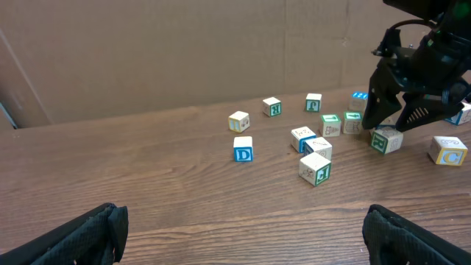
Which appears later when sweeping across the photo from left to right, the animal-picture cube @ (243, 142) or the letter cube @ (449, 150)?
The letter cube.
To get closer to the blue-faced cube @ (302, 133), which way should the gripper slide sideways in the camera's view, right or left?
Right.
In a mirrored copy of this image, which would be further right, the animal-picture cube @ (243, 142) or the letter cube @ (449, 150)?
The animal-picture cube.
